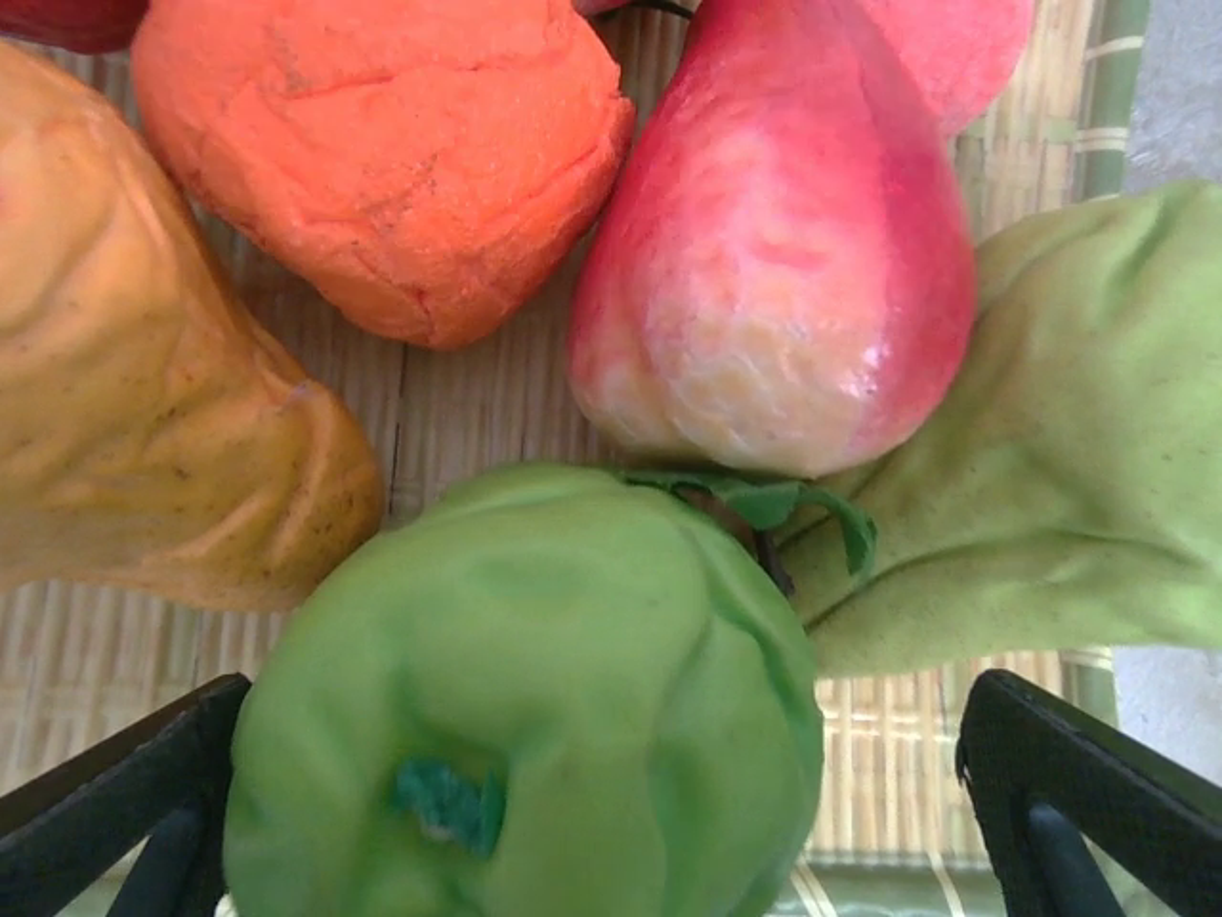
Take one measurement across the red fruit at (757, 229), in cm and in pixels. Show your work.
Actual span ≈ 4.5 cm
Endpoints: (607, 209), (972, 258)
Span in the image = sqrt((972 - 607)^2 + (258 - 209)^2) = 368 px
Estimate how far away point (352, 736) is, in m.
0.068
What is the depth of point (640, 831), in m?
0.066
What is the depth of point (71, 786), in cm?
6.5
